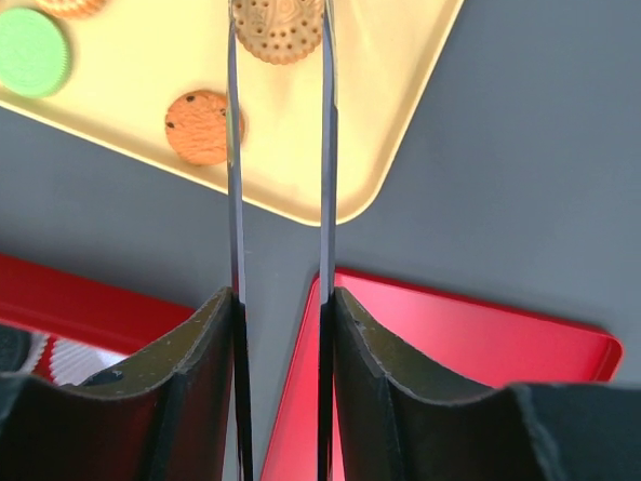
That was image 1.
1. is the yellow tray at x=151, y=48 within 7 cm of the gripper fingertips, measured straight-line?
Nope
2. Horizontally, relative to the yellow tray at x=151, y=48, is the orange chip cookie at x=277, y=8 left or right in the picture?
Right
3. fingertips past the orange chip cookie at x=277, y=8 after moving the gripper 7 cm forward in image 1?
Nope
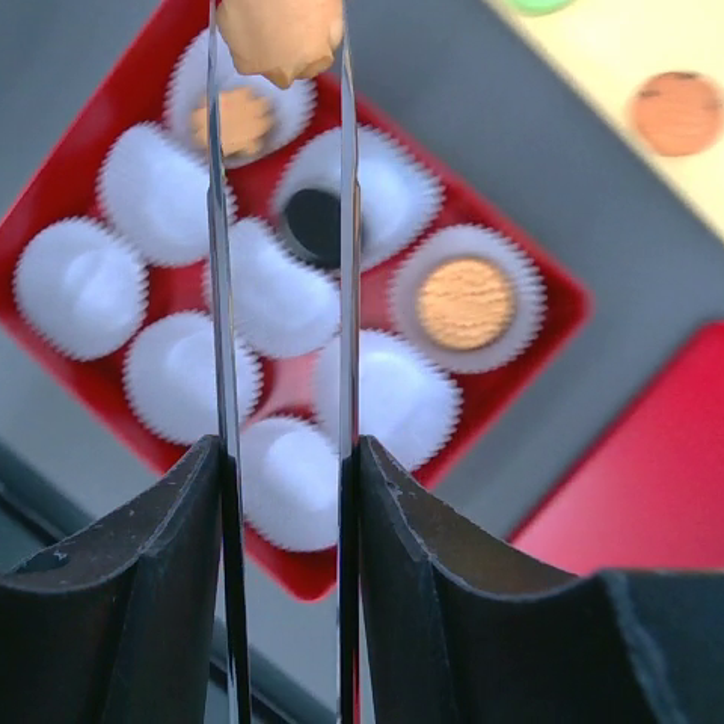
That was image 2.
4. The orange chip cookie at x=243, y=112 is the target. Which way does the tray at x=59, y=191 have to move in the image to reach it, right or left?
Right
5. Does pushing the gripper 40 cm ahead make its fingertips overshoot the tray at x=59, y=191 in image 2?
Yep
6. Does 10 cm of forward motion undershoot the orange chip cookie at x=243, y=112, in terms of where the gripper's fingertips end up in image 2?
Yep
